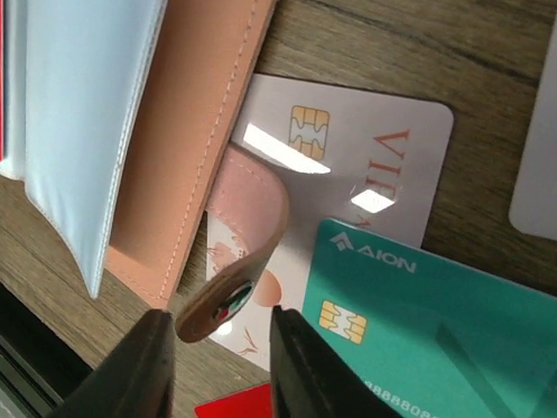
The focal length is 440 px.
Q: which direction should the robot hand go, and how much, to face the pink snap strap located at (252, 197) straight on
1. right 0.8 cm, up 2.1 cm
2. right 0.8 cm, down 2.1 cm
A: 1. right 0.8 cm, up 2.1 cm
Q: How far is the fingertip position from the white chip card located at (351, 156)?
1. 6.8 cm
2. 3.3 cm
3. 4.8 cm
A: 3. 4.8 cm
